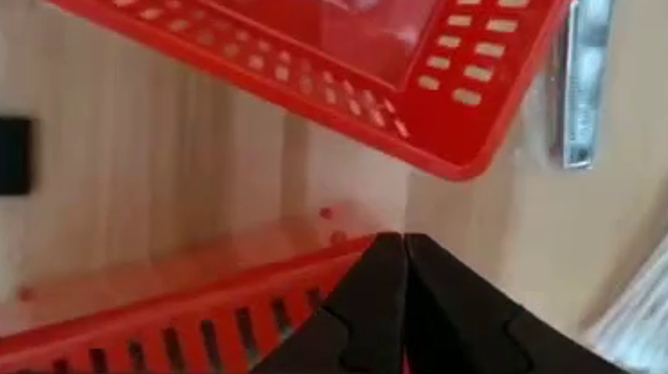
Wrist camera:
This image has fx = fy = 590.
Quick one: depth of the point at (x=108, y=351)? around 11.7 centimeters
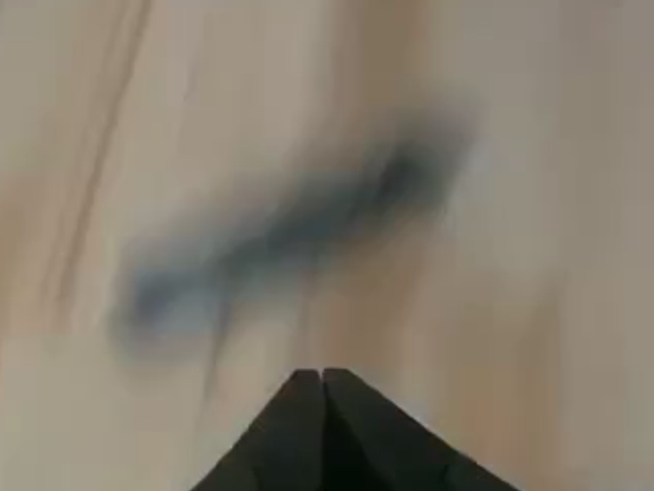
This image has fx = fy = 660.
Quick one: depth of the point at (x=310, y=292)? around 20.4 centimeters
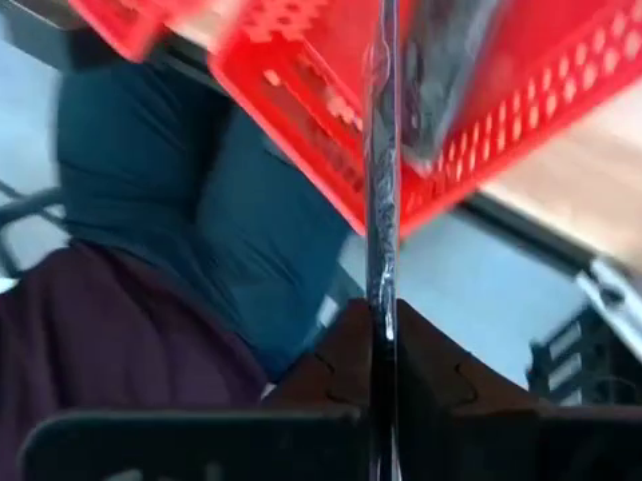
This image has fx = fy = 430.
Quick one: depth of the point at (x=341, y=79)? around 22.1 centimeters
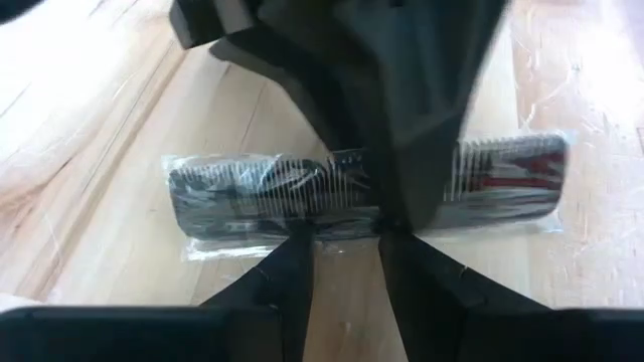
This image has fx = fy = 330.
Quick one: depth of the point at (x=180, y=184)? around 10.3 centimeters
